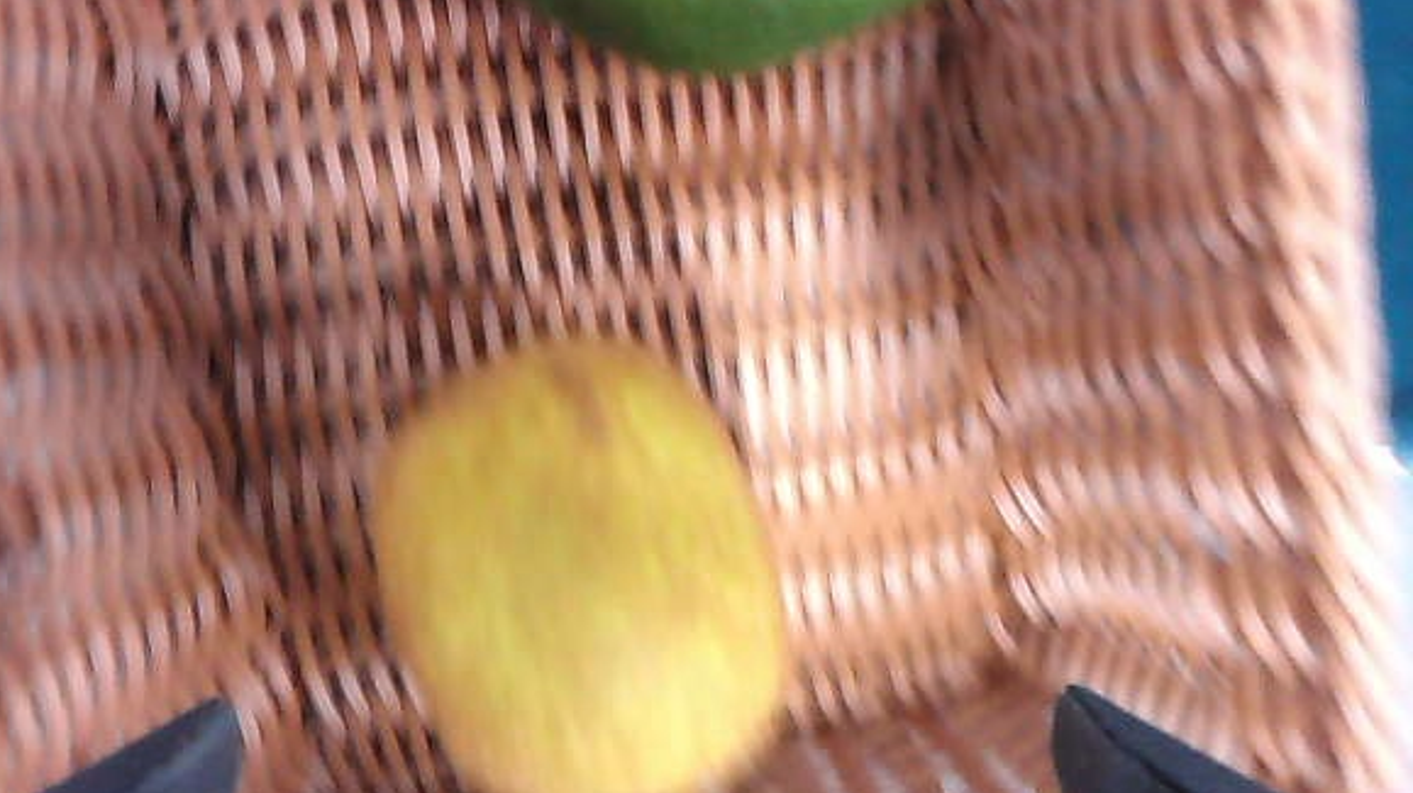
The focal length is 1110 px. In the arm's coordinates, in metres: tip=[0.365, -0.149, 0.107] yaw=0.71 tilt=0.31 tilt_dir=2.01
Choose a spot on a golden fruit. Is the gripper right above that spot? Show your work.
Golden fruit: pixel (579, 584)
Spot straight below the gripper: (643, 669)
Error right in the picture ≈ -0.009 m
Error up in the picture ≈ 0.011 m
Picture right, in the arm's axes = (cos(yaw), sin(yaw)) = (cos(0.71), sin(0.71)) = (0.758, 0.652)
Picture up, in the arm's axes = (-sin(yaw), cos(yaw)) = (-0.652, 0.758)
Move = error right * picture right + error up * picture up = -0.009 * (0.758, 0.652) + 0.011 * (-0.652, 0.758) = (-0.014, 0.002) m
Goal = tip + move = (0.365, -0.149) + (-0.014, 0.002) = (0.351, -0.147) m
Distance to move = sqrt((-0.014)^2 + 0.002^2) = 0.014 m
Lined up (within 0.02 m)? 0.014 < 0.02, so yes
